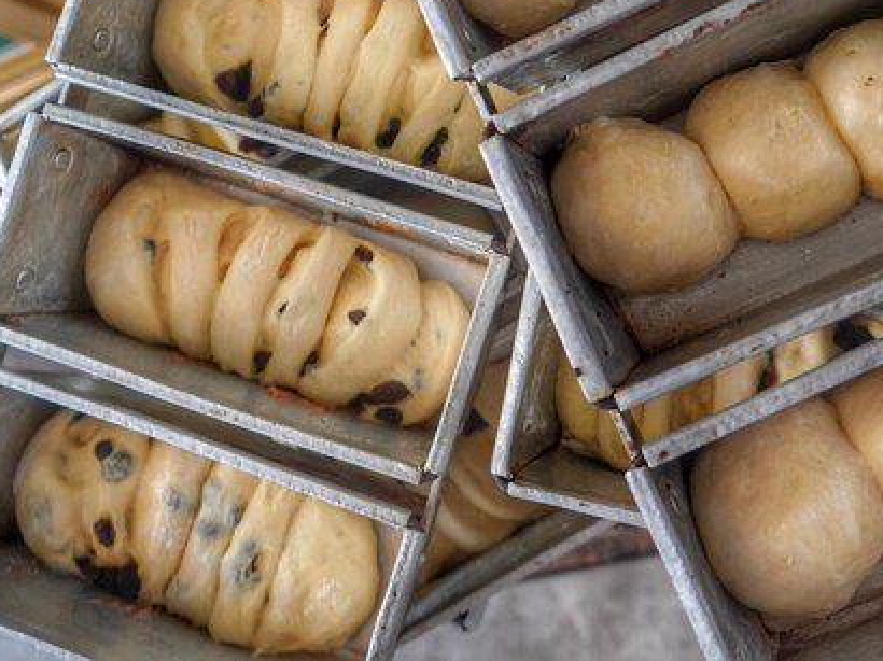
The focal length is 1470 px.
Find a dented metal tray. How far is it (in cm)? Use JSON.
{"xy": [78, 339], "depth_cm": 61.5}
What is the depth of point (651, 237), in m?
0.528
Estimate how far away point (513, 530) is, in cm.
65.5
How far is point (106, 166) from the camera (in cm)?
63.2
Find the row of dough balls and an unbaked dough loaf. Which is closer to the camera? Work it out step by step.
Row of dough balls: at (845, 123), depth ≈ 53.4 cm
Unbaked dough loaf: at (276, 298), depth ≈ 59.6 cm
Comparison: 53.4 < 59.6
Closer: row of dough balls
